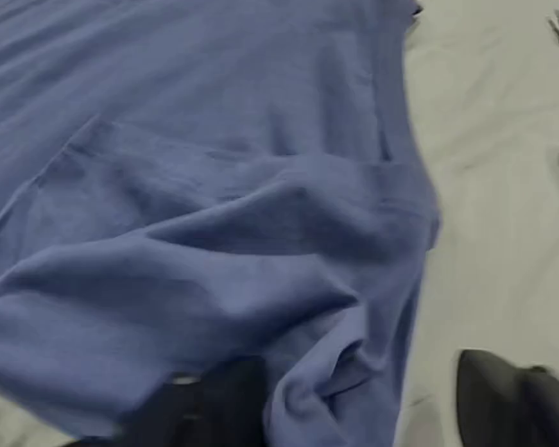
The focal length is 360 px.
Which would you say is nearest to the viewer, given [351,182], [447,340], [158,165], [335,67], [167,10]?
[447,340]

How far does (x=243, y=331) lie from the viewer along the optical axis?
0.342 feet

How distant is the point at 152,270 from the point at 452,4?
341 mm

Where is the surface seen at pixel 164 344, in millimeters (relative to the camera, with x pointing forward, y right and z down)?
(131, -44, 45)

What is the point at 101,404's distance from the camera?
0.123 meters

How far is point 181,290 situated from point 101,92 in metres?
0.147

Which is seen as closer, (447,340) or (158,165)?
(447,340)

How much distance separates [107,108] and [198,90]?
0.056 metres

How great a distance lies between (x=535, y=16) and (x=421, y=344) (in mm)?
401

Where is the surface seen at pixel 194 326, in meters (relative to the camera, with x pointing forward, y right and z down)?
(0.126, -0.031, 0.036)

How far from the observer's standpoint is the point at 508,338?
12.9 centimetres

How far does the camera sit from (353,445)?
0.089 meters

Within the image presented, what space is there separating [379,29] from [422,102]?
82 mm

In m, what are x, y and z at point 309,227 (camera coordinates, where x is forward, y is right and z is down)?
(0.142, 0.011, 0.002)

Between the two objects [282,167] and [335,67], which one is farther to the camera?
[335,67]

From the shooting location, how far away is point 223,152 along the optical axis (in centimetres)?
17.5

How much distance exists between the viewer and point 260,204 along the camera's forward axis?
14.3cm

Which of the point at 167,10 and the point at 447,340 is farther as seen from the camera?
the point at 167,10

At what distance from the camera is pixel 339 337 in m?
0.095

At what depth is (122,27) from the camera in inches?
9.49

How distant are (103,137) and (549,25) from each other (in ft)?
1.454

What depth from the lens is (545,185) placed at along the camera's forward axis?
16.9 cm

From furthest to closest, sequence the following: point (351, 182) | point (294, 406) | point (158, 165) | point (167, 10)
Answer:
point (167, 10) → point (158, 165) → point (351, 182) → point (294, 406)
